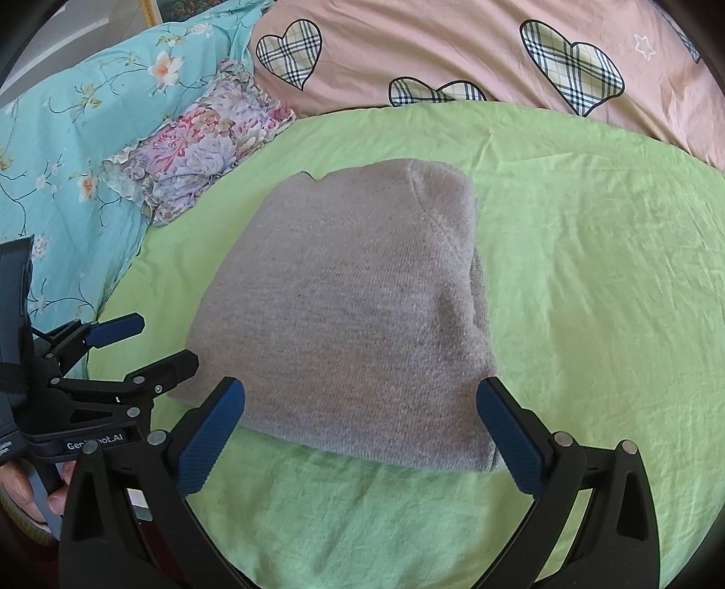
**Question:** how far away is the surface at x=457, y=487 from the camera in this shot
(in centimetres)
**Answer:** 12.7 cm.

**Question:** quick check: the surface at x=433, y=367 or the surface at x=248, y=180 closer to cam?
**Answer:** The surface at x=433, y=367.

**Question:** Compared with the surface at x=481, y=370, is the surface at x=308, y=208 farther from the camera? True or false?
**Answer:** True.

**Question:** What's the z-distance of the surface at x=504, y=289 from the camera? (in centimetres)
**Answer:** 20.8 cm.

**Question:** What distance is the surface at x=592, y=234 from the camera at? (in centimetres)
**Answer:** 21.6 cm.

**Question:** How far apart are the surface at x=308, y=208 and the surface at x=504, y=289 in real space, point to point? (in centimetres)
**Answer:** 18.0 cm.

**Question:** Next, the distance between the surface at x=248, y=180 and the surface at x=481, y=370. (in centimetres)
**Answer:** 50.8 cm.

